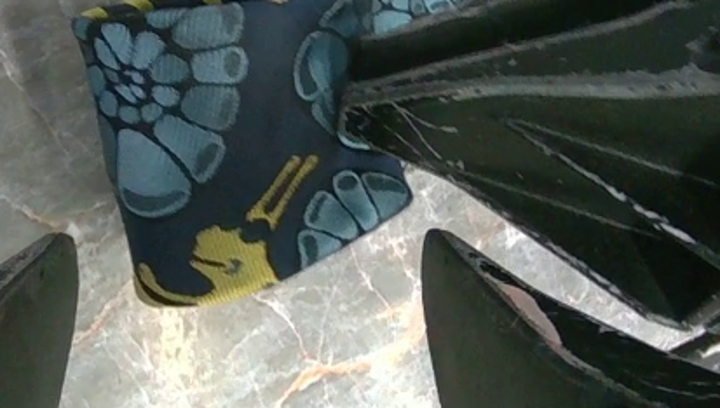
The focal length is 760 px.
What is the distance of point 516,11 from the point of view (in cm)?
14.8

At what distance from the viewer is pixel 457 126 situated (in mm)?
151

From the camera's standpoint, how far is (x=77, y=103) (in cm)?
16.8

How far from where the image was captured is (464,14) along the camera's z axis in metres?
0.153

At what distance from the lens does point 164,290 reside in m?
0.146

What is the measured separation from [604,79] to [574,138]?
0.072 feet

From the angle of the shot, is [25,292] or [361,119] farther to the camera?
[361,119]

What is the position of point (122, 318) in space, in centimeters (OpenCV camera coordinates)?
(-6.0, 2.9, 18.6)

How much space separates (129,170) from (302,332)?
0.307ft

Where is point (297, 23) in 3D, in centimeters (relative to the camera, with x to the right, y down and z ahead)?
(-1.3, -3.5, 14.6)

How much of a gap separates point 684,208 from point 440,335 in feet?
0.158

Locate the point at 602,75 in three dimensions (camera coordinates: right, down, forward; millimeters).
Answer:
(37, -20, 123)

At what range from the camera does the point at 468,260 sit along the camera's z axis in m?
0.128

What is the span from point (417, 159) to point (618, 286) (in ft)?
0.151

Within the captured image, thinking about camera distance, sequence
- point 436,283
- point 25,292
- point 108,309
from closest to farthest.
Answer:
1. point 25,292
2. point 436,283
3. point 108,309

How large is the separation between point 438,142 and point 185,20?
0.057 m

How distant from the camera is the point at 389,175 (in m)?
0.172

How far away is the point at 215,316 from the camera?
0.201 metres

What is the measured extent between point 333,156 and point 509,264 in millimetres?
118

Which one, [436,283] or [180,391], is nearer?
[436,283]

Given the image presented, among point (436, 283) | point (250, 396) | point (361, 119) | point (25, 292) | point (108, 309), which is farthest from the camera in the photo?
point (250, 396)

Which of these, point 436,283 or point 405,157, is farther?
point 405,157

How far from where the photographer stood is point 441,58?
0.158 metres
